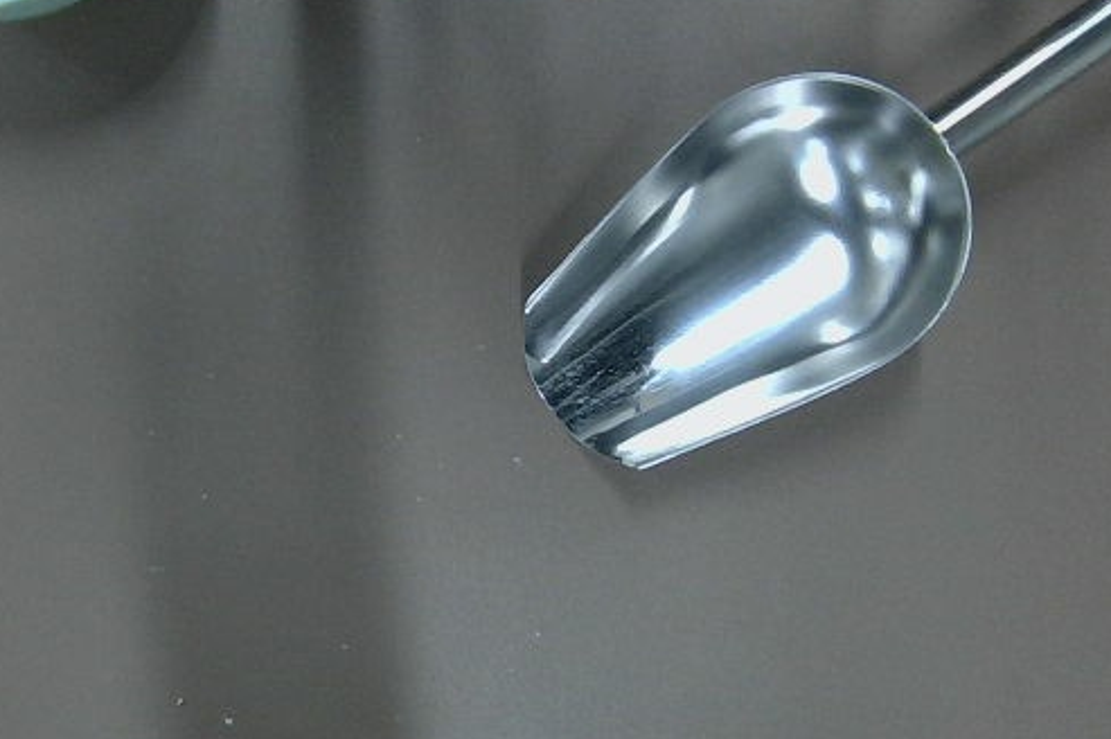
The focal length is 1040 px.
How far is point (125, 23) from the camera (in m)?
0.377
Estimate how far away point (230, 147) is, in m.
0.376
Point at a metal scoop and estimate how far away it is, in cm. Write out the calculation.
Position in the image: (792, 248)
Edge pixels: (811, 74), (930, 324)
Apparent size = sqrt((930 - 811)**2 + (324 - 74)**2) = 277 px
Real size ~ 8.6 cm
Distance = focal length * real size / apparent size = 1040 * 8.6 / 277 = 32.3 cm
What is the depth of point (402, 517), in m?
0.378
